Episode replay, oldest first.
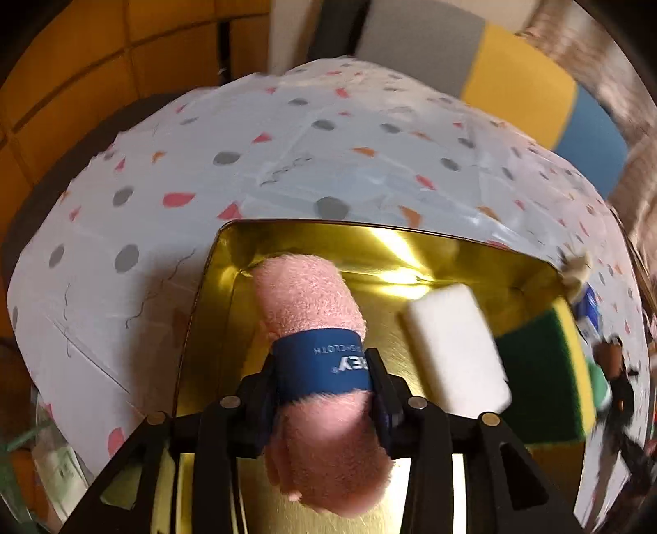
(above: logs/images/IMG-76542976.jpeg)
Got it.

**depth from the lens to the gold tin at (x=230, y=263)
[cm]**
It's roughly 16.1 cm from the lens.

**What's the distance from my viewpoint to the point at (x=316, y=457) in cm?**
I'd say 7.0 cm.

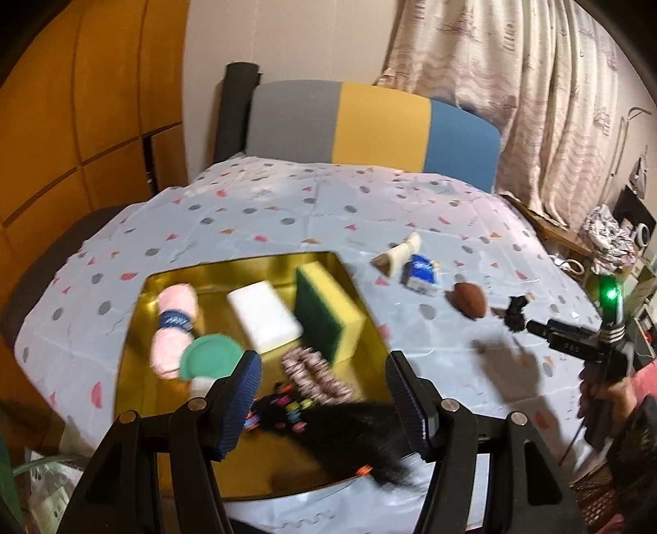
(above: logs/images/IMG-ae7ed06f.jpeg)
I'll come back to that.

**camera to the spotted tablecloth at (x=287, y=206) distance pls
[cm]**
Approximately 56.1 cm.

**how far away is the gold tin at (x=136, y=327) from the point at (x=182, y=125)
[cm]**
Just about 137.7 cm.

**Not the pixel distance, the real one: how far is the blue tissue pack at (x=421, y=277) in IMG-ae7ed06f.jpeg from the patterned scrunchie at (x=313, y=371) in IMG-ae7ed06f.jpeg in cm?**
It's about 23.0 cm.

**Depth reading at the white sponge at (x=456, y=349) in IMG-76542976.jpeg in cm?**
It's roughly 13.8 cm from the lens.

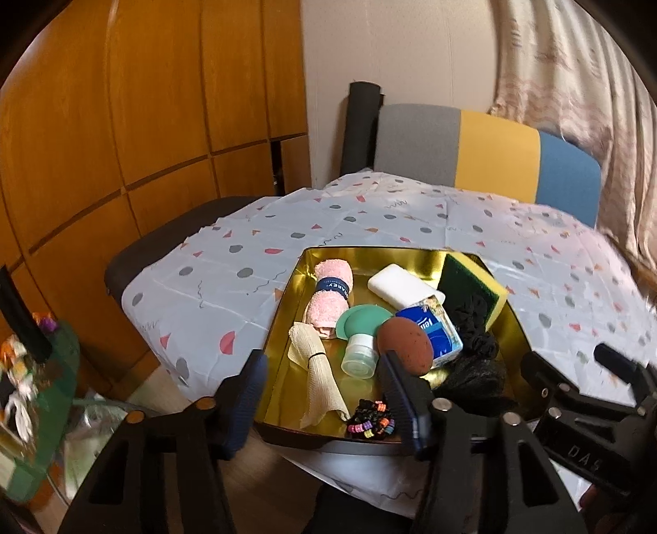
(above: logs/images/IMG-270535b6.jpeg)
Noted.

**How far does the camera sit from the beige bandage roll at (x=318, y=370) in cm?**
About 21.6 cm from the camera.

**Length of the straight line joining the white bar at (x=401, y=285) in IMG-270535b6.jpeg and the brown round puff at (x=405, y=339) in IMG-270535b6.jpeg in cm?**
Around 12.9 cm, point to point.

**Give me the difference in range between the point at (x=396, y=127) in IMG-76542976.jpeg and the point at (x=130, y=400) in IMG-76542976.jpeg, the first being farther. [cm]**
by 18.3 cm

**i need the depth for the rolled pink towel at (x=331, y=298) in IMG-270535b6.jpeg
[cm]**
Estimated at 30.1 cm.

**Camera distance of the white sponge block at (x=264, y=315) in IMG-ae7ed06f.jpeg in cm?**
Estimated at 28.9 cm.

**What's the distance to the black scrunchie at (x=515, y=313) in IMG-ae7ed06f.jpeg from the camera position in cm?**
Somewhere near 34.8 cm.

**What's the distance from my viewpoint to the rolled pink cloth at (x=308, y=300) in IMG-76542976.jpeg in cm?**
Estimated at 11.1 cm.

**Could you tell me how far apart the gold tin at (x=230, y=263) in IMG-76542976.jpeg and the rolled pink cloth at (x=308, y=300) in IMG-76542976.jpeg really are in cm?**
It's about 7.8 cm.

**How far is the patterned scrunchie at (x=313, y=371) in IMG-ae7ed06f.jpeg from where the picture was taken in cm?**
Maybe 24.9 cm.

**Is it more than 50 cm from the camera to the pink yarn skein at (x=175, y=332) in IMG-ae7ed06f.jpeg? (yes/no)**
No

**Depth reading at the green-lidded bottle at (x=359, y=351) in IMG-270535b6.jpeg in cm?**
The depth is 24.1 cm.

